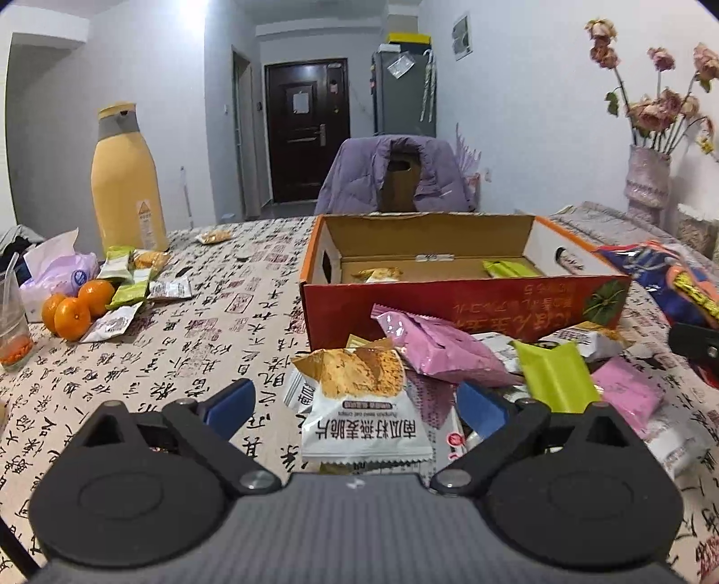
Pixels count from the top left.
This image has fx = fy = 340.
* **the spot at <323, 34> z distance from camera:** 354cm
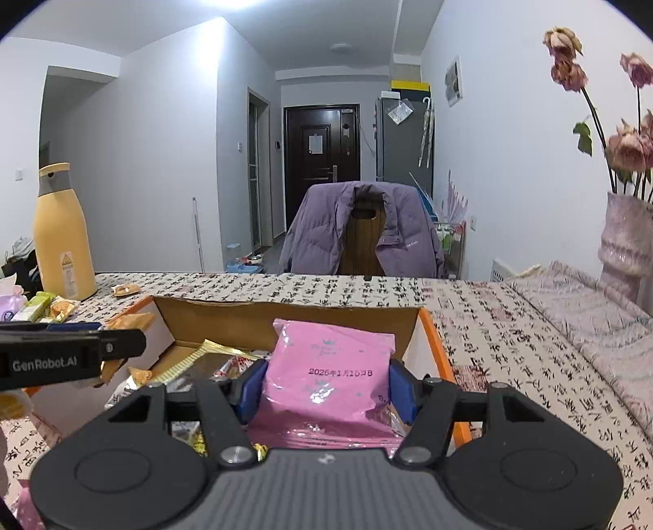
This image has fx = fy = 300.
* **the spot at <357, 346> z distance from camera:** 14cm
